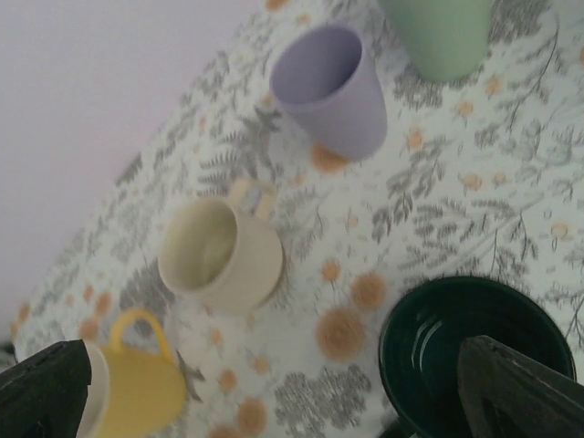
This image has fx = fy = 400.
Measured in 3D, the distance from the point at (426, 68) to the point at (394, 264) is 171 millimeters.
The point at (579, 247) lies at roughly 273 millimeters from the camera.
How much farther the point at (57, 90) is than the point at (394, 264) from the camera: 115 millimeters.
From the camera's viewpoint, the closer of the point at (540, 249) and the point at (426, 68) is the point at (540, 249).
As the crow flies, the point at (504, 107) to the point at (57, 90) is 463 millimeters.
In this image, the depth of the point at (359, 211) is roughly 357 millimeters.
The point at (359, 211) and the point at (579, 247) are 157 millimeters apart.
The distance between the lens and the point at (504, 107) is 330 millimeters.
